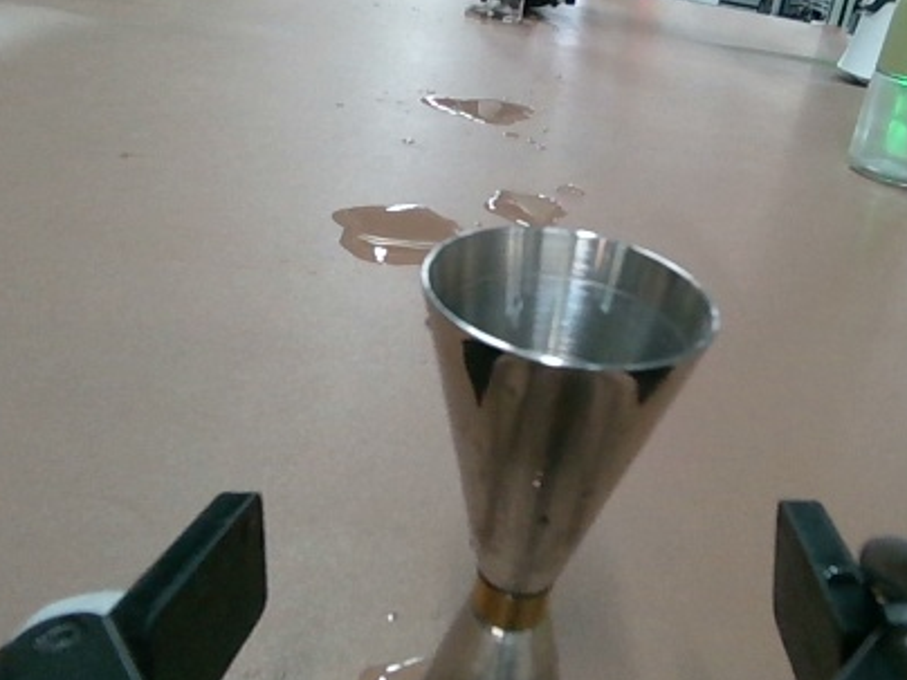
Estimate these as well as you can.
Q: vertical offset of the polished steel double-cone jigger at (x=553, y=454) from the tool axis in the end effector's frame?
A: 29 millimeters up
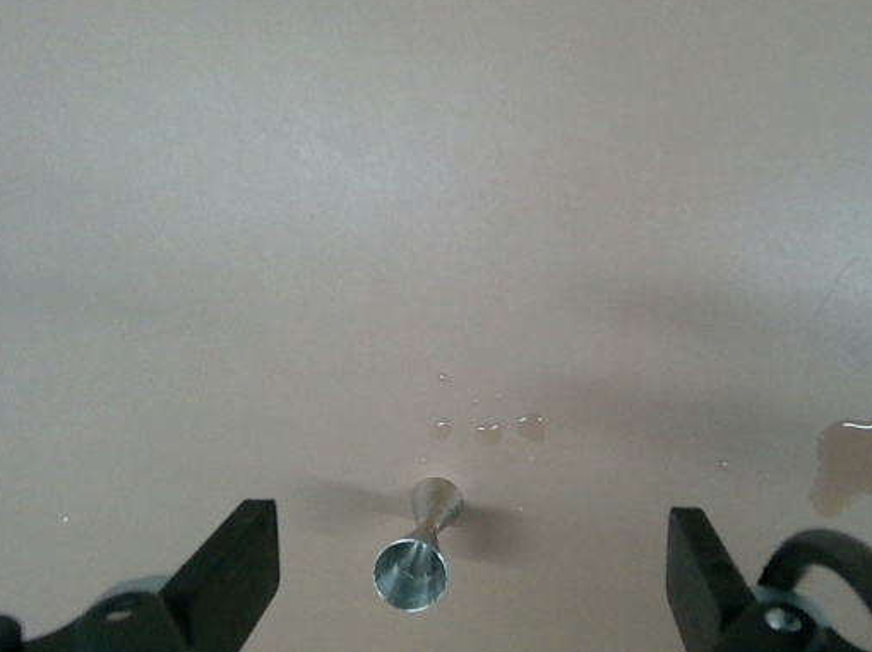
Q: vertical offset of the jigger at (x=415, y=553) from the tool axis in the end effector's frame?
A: 144 millimeters down
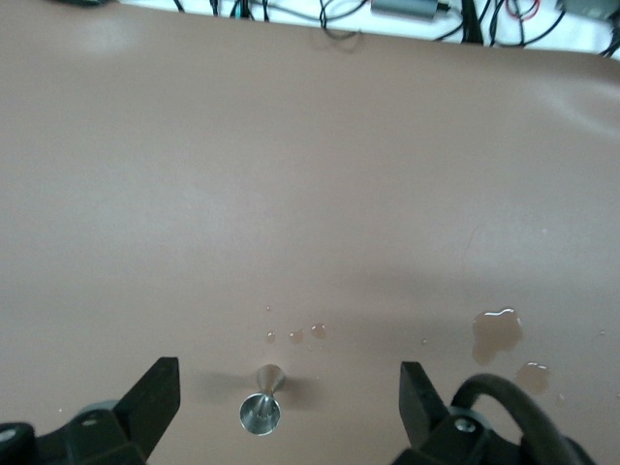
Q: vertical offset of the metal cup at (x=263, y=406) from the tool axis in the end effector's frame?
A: 170 millimeters down
